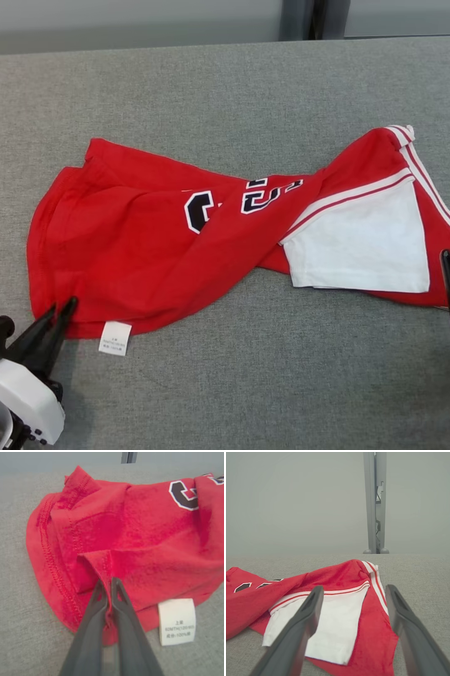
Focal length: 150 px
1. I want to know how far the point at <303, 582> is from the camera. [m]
Roughly 0.242 meters
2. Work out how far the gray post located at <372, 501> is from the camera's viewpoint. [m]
Roughly 0.609 meters
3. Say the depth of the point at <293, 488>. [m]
Roughly 0.649 meters
